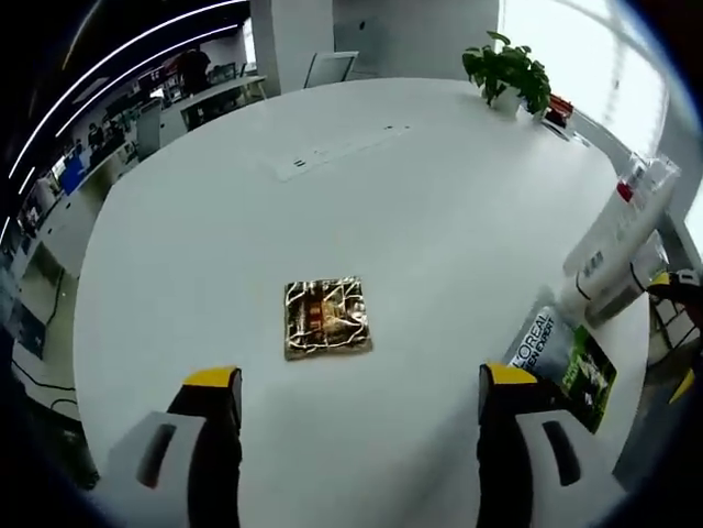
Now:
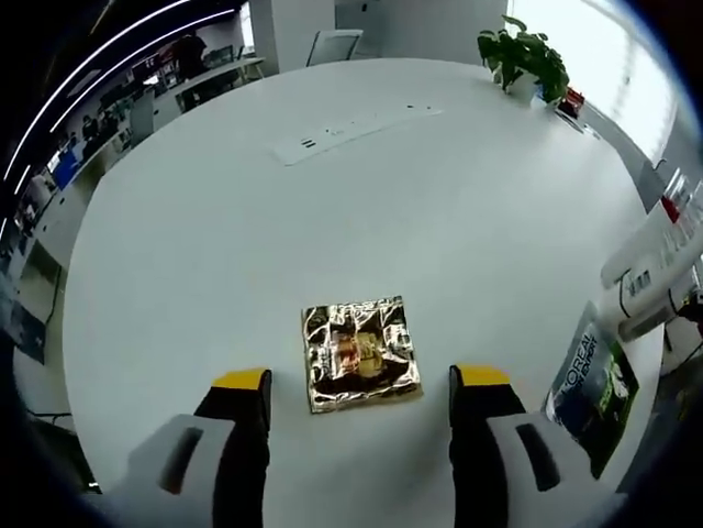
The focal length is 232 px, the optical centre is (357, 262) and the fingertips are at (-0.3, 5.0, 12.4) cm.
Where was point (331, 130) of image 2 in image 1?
[319, 151]
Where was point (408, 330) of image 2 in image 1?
[363, 300]
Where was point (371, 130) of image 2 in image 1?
[360, 148]
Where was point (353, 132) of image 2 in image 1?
[342, 151]
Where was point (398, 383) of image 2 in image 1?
[353, 338]
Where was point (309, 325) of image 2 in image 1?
[290, 294]
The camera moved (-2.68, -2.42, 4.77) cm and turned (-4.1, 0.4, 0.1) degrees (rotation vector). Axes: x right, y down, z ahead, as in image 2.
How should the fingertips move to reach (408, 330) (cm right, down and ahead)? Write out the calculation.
In image 1: (363, 300)
Lens distortion: small
Without the rotation = (363, 300) rotated by (4.1, -0.4, -0.1) degrees = (361, 283)
Parallax in x = 361 − 408 = -47 px
Pixels from centre = 361 − 357 = 4 px
Depth = (focal length × move right − pixels from centre × move ahead) / parallax = (232 × (-2.68) − 4 × 4.77) / (-47) = (-621.76 − 19.08) / (-47) = -640.84 / (-47) = 13.6 cm
Right of the camera ≈ 3.1 cm
Down from the camera ≈ 4.2 cm
From the fingertips = (right, down, depth) − fingertips = (3.1, 4.2, 13.6) − (-0.3, 5.0, 12.4) = (3.4, -0.8, 1.2) cm
Is that point where the fingertips would close? maybe
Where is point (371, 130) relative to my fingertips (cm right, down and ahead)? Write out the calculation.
In image 1: (360, 148)
Lens distortion: too large to triangulate
Depth ≈ 26.5 cm
Right of the camera ≈ 1.9 cm
Down from the camera ≈ -17.1 cm
From the fingertips = (right, down, depth) − fingertips = (1.9, -17.1, 26.5) − (-0.3, 5.0, 12.4) = (2.2, -22.1, 14.1) cm
Is that point where the fingertips would close? no
